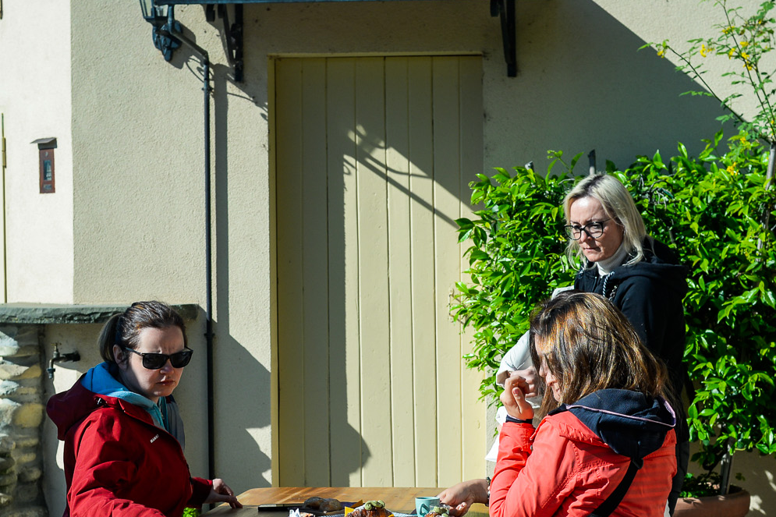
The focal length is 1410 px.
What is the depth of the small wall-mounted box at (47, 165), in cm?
716.4
